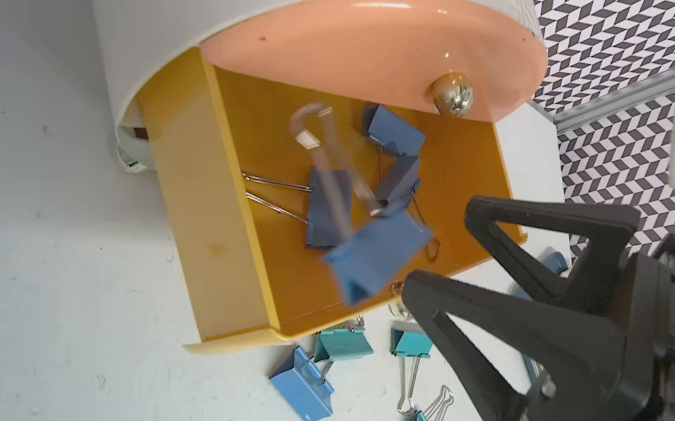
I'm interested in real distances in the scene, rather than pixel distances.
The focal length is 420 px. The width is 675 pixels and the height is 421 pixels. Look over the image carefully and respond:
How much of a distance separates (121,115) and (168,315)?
155 millimetres

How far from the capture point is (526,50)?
8.37 inches

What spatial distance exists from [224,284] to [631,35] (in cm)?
75.1

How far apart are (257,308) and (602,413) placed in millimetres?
133

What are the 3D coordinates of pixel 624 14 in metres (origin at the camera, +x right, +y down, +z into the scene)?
(0.450, -0.296, 0.584)

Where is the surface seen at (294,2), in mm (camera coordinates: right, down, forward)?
(-13, -69, 165)

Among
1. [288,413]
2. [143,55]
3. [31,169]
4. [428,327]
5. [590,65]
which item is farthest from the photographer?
[590,65]

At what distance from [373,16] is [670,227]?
2.625 ft

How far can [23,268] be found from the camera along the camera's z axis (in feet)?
0.971

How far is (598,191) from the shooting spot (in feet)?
2.591

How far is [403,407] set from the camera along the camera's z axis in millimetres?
434

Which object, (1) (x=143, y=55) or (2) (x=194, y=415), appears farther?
(2) (x=194, y=415)

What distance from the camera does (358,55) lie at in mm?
194

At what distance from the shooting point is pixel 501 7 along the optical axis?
190 millimetres

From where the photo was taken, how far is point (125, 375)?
12.19 inches

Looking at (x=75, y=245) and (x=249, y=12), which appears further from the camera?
(x=75, y=245)

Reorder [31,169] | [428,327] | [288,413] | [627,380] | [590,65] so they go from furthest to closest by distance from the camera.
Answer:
[590,65] → [288,413] → [31,169] → [428,327] → [627,380]

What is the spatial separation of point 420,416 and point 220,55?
385 mm

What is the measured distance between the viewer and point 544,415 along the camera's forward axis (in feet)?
0.430

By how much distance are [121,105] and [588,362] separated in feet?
0.687

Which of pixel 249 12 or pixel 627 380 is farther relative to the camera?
pixel 249 12

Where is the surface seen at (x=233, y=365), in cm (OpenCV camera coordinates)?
(-7.2, 11.0, 34.9)

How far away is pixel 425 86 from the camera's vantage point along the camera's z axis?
0.761 feet
